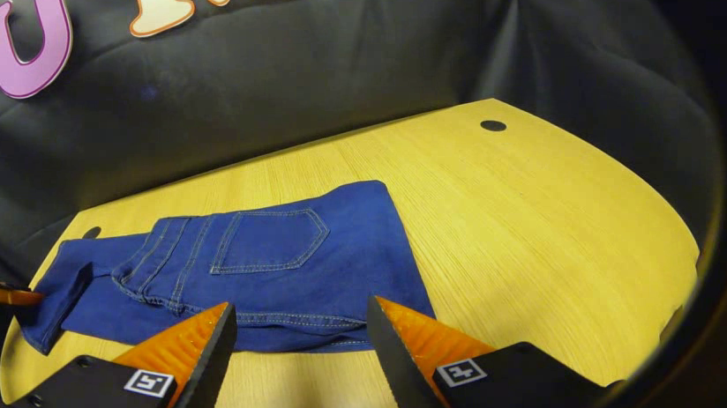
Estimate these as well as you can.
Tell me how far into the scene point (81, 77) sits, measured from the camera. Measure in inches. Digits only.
10.3
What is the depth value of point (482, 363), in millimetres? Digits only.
80
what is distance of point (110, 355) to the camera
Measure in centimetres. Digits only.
17.2
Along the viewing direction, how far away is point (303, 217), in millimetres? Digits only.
366
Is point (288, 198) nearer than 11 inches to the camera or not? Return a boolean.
false
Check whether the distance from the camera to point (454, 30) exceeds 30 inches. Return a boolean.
false
